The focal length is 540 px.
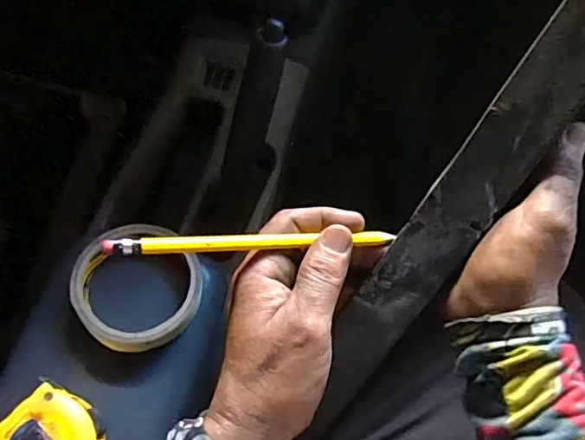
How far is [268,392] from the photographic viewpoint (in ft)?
0.878

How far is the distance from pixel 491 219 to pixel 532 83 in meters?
0.075

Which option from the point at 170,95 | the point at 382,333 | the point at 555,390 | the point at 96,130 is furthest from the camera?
the point at 96,130

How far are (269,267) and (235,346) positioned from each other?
0.045 metres

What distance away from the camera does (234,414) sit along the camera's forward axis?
0.270 meters

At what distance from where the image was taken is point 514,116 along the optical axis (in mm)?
286

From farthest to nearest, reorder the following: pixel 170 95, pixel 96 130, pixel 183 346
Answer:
pixel 96 130 > pixel 170 95 > pixel 183 346

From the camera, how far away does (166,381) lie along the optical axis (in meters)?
0.378

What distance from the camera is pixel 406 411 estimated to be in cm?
42.6

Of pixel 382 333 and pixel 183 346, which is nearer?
pixel 382 333

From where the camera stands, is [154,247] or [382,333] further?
[382,333]

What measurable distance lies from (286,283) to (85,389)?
174 millimetres

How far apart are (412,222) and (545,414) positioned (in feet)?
0.391

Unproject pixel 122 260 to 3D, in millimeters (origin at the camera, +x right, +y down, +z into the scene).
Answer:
(-130, 31, 410)

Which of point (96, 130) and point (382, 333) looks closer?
point (382, 333)

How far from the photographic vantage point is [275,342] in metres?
0.269

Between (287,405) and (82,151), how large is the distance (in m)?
0.549

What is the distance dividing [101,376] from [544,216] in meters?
0.297

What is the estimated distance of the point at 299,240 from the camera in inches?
11.92

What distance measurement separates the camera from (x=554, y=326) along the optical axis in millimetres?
276

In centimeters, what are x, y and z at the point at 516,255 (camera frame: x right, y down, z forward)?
(11.6, 1.9, 27.7)

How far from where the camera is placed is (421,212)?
0.308 m

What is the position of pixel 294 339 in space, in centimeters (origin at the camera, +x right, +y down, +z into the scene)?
(0.1, 6.0, 26.8)
